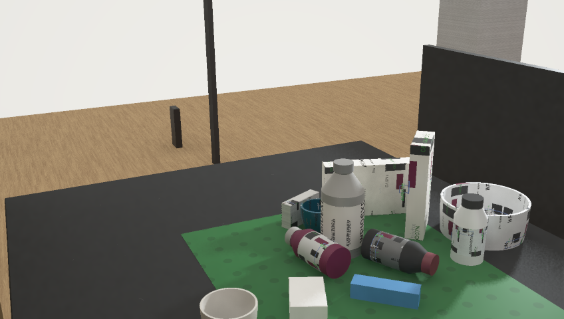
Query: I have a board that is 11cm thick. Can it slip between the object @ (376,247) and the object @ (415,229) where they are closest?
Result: no
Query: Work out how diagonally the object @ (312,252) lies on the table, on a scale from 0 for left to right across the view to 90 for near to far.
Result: 54°
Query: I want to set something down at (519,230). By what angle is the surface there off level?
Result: 86°
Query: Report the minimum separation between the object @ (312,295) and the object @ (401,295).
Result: 3cm
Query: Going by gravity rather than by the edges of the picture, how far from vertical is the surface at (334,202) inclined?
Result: 0°
